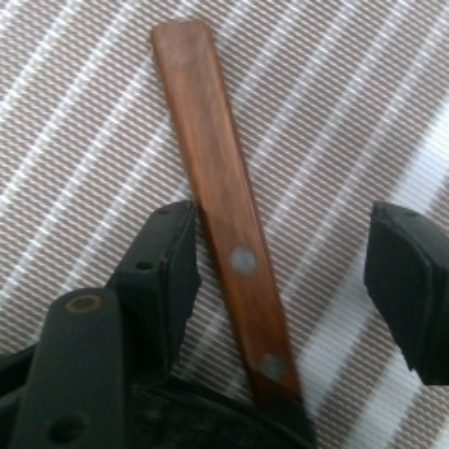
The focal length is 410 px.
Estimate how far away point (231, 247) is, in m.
0.091
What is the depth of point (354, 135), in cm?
11.3
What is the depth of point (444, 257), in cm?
7.3
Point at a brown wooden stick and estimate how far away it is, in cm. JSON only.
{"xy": [182, 42], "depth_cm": 9.1}
